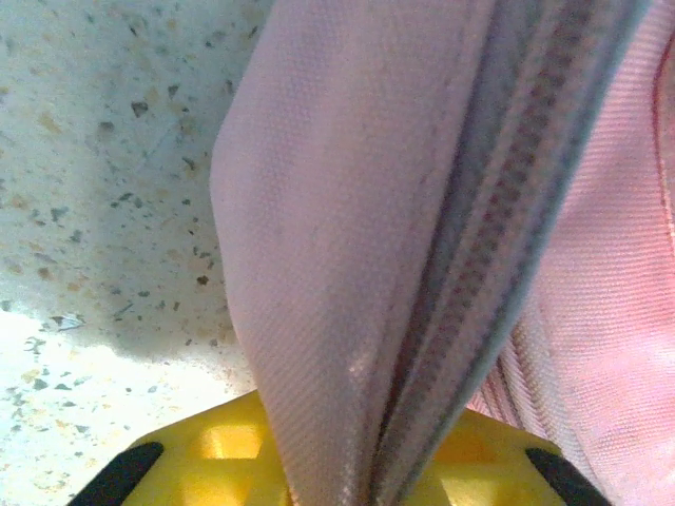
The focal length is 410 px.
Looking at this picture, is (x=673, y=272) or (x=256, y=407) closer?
(x=256, y=407)

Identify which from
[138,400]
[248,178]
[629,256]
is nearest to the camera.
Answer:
[248,178]

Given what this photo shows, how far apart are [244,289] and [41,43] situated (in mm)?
52

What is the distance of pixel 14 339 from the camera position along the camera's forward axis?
8.1cm

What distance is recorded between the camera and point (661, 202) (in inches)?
4.75

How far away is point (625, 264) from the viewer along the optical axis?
121 millimetres

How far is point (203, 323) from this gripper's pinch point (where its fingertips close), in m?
0.04

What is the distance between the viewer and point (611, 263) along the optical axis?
0.12m

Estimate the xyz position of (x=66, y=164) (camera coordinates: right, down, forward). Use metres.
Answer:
(-0.050, -0.016, 0.075)

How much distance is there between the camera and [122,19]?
70 mm

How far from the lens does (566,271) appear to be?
11.6cm

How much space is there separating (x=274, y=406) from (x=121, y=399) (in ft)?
0.17

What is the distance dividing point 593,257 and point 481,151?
8.6 centimetres

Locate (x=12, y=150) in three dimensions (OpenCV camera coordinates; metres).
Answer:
(-0.056, -0.018, 0.070)

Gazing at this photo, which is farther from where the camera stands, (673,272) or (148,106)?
(673,272)

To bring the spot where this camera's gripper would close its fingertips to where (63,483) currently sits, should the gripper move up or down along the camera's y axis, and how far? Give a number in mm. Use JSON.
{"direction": "down", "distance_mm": 21}

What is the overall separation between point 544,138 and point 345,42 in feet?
0.11

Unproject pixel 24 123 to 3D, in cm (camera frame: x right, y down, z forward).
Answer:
(-5.4, -2.2, 7.0)

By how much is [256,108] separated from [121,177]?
1.21 inches

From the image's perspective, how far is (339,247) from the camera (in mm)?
58

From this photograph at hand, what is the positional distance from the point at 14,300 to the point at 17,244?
1.2cm

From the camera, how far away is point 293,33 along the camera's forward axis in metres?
0.07

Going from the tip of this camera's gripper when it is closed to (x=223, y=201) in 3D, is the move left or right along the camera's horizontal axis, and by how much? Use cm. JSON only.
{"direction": "left", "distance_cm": 2.2}

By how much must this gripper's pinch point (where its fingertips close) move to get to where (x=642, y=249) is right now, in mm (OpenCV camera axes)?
(91, -35, 29)

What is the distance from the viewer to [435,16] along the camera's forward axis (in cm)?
5.3

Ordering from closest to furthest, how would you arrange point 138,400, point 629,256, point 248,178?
point 248,178
point 138,400
point 629,256

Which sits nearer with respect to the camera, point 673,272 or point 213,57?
point 213,57
